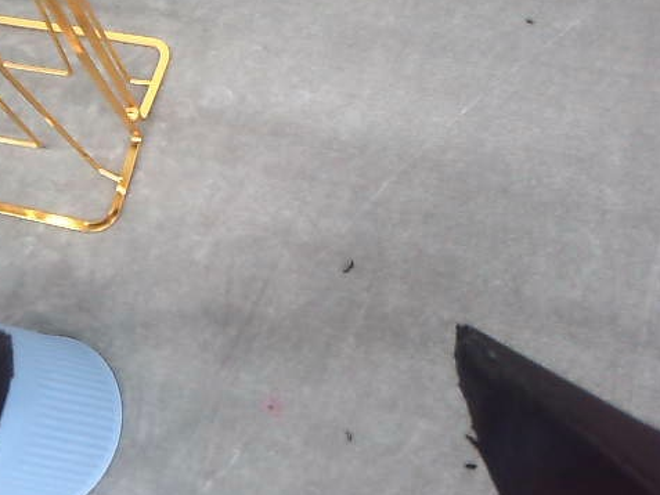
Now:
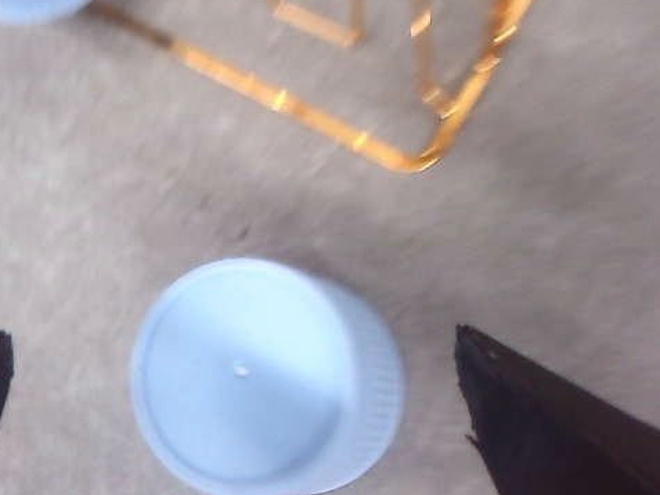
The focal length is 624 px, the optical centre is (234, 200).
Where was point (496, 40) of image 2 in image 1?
[134, 121]
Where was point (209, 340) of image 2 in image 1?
out of view
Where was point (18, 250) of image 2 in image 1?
out of view
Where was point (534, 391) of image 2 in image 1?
on the gripper
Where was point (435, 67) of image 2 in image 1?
[103, 149]
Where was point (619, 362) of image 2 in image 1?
[265, 323]
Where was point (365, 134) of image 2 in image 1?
[62, 213]
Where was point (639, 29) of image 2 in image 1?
[234, 89]
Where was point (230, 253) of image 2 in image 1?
out of view
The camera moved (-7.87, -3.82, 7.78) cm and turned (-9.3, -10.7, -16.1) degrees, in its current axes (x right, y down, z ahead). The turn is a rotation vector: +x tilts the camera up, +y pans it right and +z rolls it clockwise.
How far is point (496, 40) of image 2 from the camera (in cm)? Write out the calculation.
Same point in image 1: (134, 121)
Lens distortion: small
Corrected for the turn = (134, 121) rotated by (9.3, 10.7, 16.1) degrees = (290, 8)
Disparity in x = 290 − 496 = -206 px
Pixels from centre = 290 − 234 = 56 px
Depth = (focal length × move right − pixels from centre × move ahead) / disparity = (624 × (-7.87) − 56 × 7.78) / (-206) = (-4910.88 − 435.68) / (-206) = -5346.56 / (-206) = 26.0 cm
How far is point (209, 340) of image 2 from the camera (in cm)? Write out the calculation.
Same point in image 1: out of view, so can't triangulate
Depth ≈ 15.8 cm
